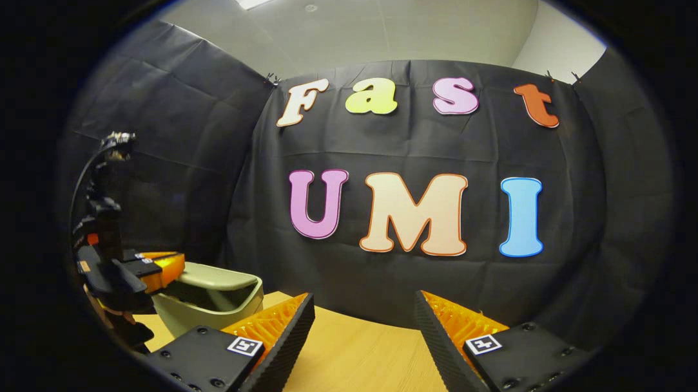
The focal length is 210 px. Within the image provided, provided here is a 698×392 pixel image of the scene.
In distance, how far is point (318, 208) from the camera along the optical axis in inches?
31.54

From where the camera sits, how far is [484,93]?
2.106 feet

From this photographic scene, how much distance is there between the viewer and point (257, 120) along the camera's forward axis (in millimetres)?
1097

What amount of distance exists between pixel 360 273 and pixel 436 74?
99.6cm

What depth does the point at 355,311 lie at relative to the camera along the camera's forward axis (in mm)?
682

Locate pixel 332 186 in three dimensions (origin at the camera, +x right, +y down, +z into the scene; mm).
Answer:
(-61, -42, 783)

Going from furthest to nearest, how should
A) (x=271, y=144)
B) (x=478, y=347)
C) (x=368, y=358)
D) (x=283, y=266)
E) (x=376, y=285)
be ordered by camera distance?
(x=271, y=144) > (x=283, y=266) > (x=376, y=285) > (x=368, y=358) > (x=478, y=347)

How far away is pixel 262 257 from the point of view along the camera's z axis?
0.906 metres

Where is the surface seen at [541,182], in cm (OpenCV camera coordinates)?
(62.2, -7.4, 48.1)

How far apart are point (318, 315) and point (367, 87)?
3.679 feet

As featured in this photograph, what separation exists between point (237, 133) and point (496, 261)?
1308 millimetres

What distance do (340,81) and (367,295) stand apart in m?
1.114

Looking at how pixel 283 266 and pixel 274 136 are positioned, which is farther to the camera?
pixel 274 136

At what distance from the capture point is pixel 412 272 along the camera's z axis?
607 mm

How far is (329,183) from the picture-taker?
790 millimetres

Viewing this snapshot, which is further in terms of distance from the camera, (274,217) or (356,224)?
(274,217)

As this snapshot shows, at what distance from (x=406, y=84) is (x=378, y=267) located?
2.785 ft

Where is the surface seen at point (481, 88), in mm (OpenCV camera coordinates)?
(537, -535, 653)

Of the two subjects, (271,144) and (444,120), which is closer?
(444,120)

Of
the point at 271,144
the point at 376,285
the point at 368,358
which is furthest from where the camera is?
the point at 271,144

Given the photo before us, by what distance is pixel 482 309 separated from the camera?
48.7 cm

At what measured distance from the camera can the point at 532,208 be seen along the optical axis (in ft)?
1.578

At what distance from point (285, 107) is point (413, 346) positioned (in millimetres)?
1346
